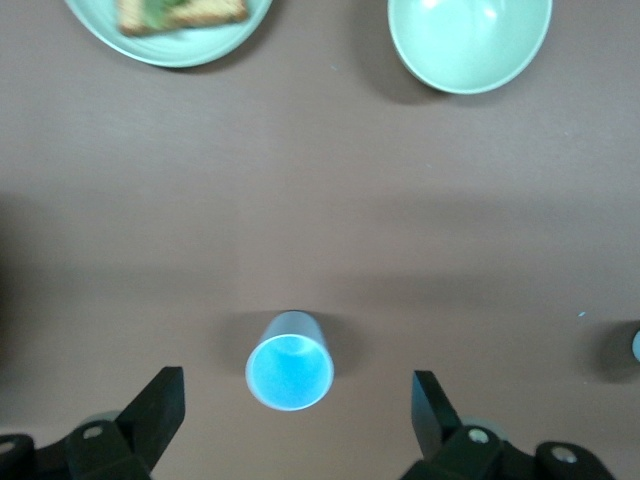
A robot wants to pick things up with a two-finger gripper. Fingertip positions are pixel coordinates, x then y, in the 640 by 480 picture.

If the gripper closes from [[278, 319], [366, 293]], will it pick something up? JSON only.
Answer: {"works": false, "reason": "finger_hits_object"}

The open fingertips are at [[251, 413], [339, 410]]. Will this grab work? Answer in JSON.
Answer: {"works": false, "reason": "misses"}

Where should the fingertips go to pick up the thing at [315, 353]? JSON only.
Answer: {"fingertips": [[245, 353], [337, 363]]}

